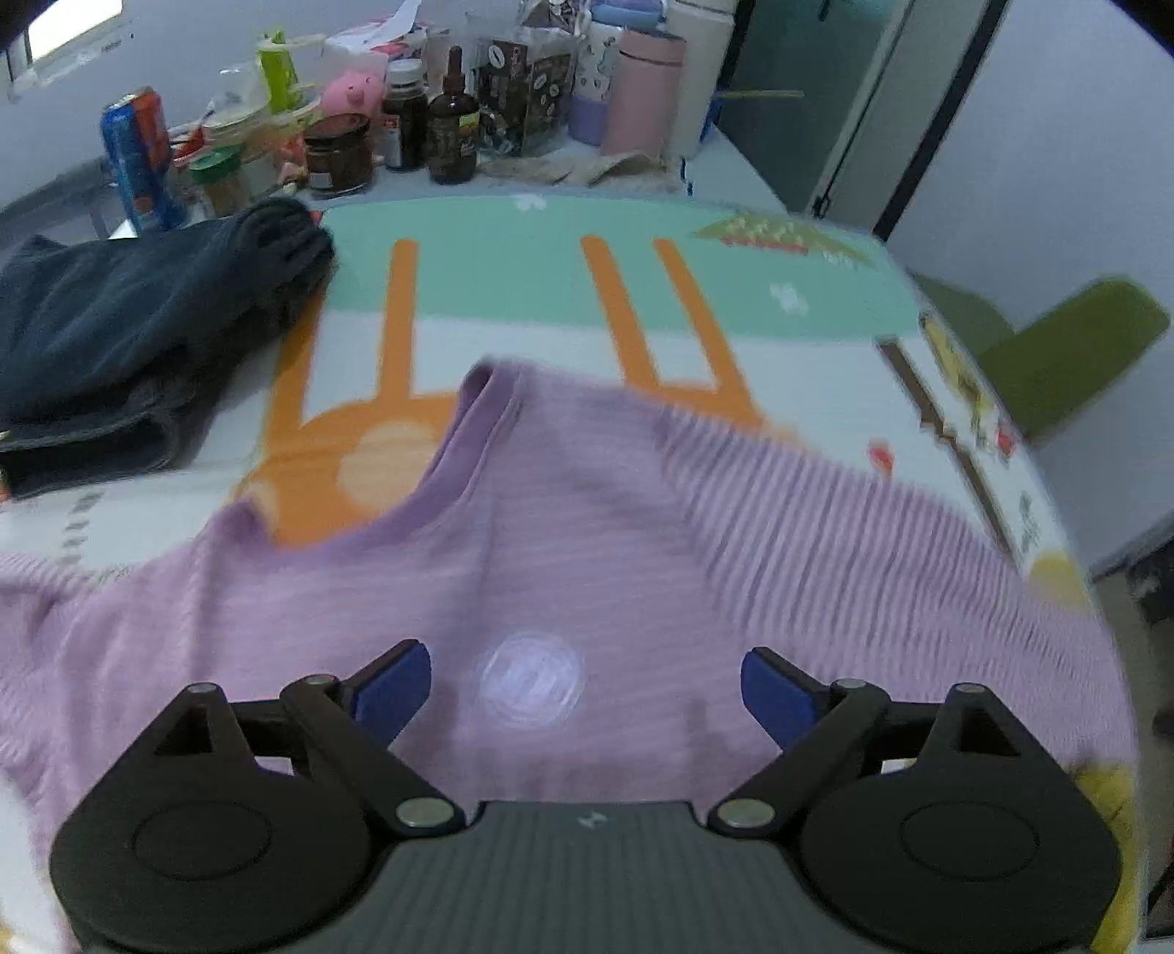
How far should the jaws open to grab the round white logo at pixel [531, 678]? around 4 cm
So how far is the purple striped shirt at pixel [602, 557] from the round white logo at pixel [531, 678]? around 6 cm
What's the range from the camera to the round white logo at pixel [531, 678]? around 22 cm
